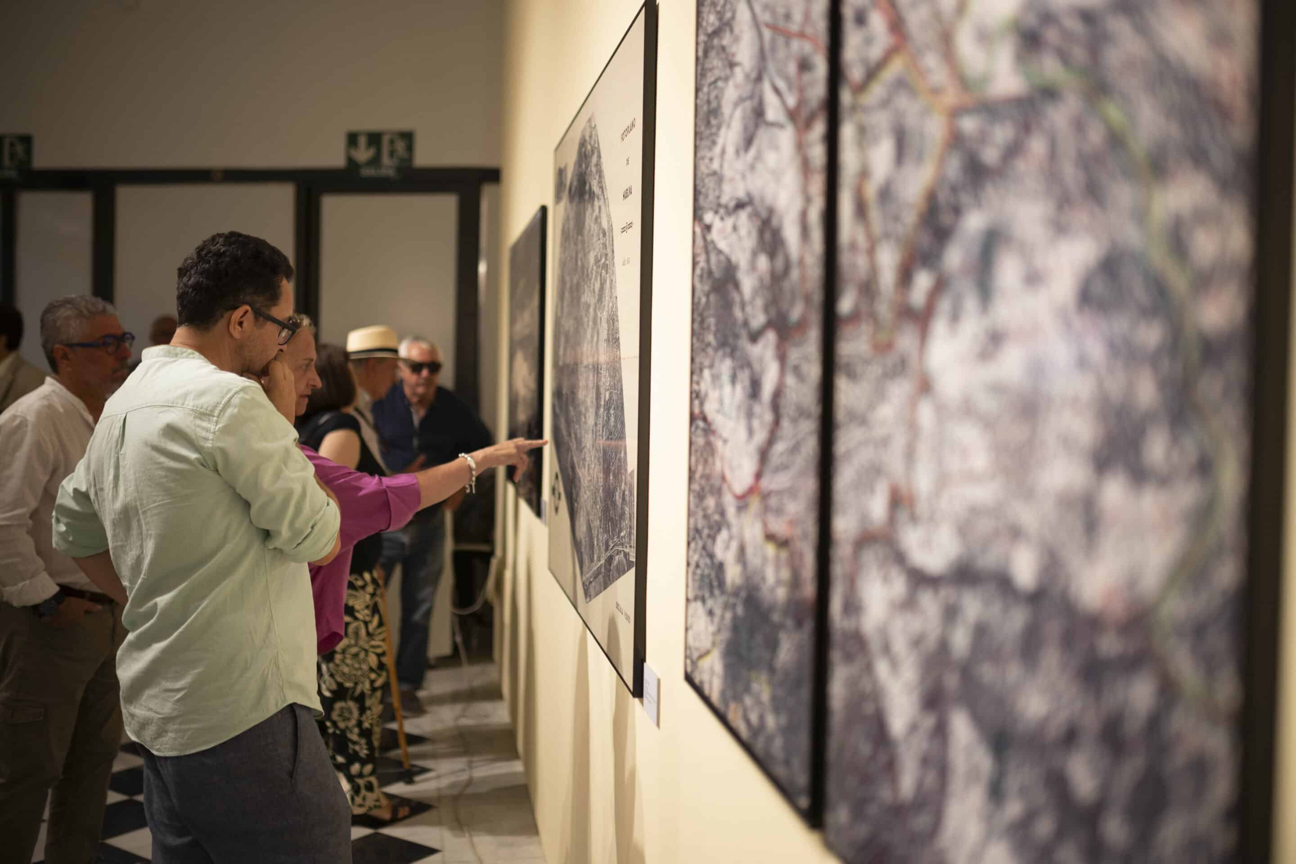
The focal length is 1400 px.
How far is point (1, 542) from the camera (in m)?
3.36
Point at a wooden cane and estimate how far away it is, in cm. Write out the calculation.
Pixel: (392, 670)
Opposite edges: (379, 569), (407, 776)
Size in pixels = √((407 − 379)² + (776 − 569)²) = 209 px
Actual size ≈ 70.0 cm
Depth = focal length × actual size / size in pixels = 1400 × 70.0 / 209 = 468.9 cm
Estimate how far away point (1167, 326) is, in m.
1.60
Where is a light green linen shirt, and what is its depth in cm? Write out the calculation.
Pixel: (201, 548)
Opposite edges: (174, 350), (228, 739)
Size in pixels = √((228 − 174)² + (739 − 350)²) = 393 px
Actual size ≈ 71.6 cm
Depth = focal length × actual size / size in pixels = 1400 × 71.6 / 393 = 255.1 cm
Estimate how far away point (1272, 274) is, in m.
1.58
